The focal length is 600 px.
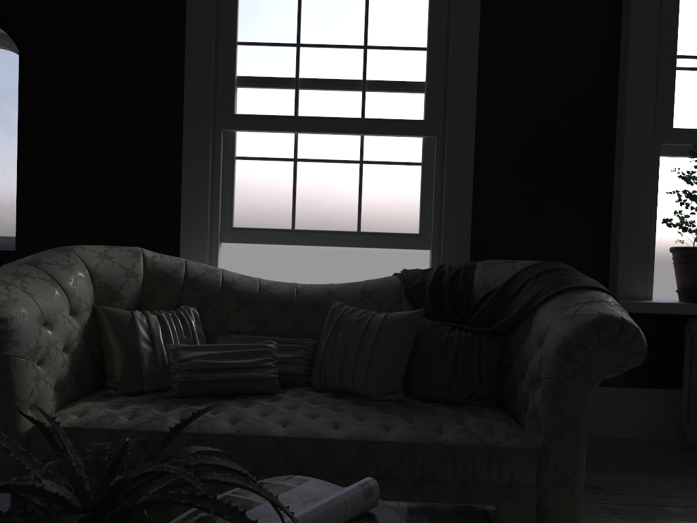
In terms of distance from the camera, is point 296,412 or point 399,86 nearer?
point 296,412

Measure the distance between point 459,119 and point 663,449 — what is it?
2.41 meters

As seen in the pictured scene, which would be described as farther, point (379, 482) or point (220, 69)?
point (220, 69)

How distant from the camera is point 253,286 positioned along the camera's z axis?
11.1 feet

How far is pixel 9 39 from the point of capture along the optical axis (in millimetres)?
4255

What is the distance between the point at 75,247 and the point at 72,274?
0.24 m

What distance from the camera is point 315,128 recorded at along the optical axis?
3830 mm

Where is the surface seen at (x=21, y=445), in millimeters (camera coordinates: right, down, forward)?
(-1284, 673, 2369)

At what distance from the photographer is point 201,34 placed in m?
3.79

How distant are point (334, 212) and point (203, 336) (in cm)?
126

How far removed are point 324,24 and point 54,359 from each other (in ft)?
8.40

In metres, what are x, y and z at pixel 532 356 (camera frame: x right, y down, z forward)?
(0.79, 0.36, 2.59)

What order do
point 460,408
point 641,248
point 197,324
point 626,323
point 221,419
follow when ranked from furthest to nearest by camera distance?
point 641,248 > point 197,324 > point 460,408 > point 221,419 > point 626,323

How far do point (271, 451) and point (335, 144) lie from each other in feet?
7.24

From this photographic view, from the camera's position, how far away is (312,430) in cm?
238

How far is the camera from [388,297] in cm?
329

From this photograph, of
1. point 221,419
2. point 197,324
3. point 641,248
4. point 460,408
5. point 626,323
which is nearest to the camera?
point 626,323

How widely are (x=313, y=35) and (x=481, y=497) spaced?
2.92m

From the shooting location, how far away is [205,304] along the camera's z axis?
10.7 feet

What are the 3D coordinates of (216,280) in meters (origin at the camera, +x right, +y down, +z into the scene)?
(-0.73, 0.04, 3.35)

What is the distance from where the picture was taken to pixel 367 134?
383cm

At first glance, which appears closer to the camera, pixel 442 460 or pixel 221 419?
pixel 442 460

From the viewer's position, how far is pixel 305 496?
1.15 m
